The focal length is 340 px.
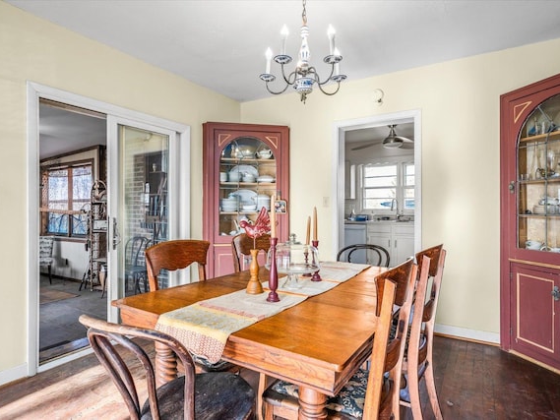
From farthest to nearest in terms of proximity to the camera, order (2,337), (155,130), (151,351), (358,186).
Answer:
(358,186)
(155,130)
(151,351)
(2,337)

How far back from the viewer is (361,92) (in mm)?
3686

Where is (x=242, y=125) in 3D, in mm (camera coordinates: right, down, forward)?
(-424, -955, 3821)

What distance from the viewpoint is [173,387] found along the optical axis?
4.23 ft

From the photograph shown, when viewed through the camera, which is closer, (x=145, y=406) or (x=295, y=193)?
(x=145, y=406)

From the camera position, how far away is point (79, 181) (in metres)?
5.90

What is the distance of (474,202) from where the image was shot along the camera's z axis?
10.4 ft

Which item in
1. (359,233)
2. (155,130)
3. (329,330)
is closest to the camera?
(329,330)

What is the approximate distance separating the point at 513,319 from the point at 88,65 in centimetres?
408

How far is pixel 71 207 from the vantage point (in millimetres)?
5902

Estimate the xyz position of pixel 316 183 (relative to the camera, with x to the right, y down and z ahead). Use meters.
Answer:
(0.42, -0.31, 3.95)

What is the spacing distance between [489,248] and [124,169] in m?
3.40

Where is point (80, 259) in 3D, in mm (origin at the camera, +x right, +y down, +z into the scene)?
(-3401, 836, 5688)

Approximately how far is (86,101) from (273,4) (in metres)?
1.67

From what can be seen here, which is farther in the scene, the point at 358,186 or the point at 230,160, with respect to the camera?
the point at 358,186

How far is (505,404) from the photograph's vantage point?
209 cm

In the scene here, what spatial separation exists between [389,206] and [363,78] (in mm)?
3105

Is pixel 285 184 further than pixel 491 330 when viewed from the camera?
Yes

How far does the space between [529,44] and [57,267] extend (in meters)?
7.22

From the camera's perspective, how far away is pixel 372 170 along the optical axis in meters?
6.45

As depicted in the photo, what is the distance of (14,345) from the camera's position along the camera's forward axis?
229cm

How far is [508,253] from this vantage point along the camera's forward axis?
9.52ft

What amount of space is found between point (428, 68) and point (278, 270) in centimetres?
283
